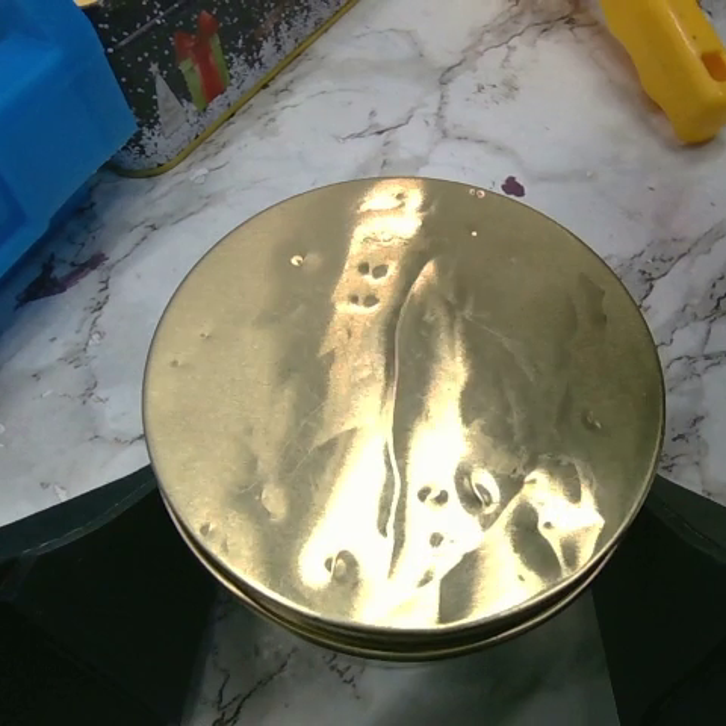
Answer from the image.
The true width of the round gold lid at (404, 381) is 3 inches.
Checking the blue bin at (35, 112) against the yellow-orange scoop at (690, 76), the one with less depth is the blue bin.
